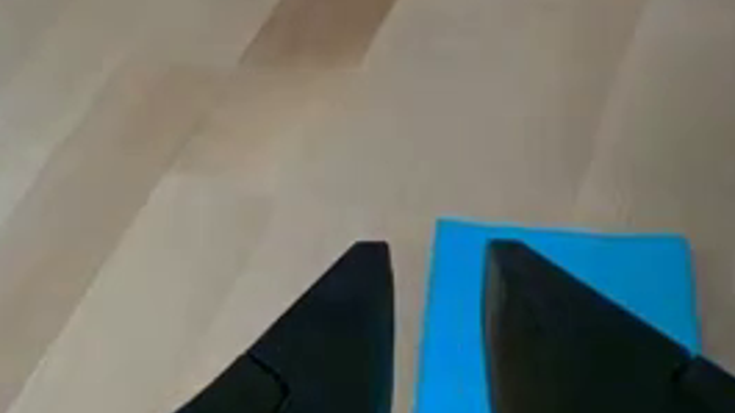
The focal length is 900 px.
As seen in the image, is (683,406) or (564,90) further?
(564,90)

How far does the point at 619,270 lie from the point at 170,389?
0.142 meters

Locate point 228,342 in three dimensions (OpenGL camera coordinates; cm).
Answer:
(-4.4, -4.3, -28.7)

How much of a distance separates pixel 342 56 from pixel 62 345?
150 millimetres

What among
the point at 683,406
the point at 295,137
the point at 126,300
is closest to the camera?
the point at 683,406

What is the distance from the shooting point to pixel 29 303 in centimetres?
30.5

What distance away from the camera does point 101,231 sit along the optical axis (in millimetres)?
318

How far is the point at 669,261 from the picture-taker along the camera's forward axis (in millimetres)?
278

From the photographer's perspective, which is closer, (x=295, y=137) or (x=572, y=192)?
(x=572, y=192)

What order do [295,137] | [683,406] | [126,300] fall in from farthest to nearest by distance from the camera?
[295,137] > [126,300] > [683,406]

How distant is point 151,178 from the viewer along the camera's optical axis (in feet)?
1.083

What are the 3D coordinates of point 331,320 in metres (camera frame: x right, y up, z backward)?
(-0.003, -0.010, -0.084)

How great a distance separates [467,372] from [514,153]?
3.48 inches

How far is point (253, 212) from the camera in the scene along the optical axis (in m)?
0.315

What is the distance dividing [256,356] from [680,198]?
9.73 inches

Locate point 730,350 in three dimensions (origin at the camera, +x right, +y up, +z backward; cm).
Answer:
(10.4, -4.1, -26.6)

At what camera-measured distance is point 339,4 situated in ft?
1.220

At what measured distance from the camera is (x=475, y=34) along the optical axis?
0.351 meters

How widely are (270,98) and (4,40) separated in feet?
0.436

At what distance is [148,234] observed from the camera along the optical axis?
0.316 metres

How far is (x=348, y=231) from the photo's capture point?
30.6 cm

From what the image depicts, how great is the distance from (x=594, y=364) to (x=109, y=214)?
10.70 inches
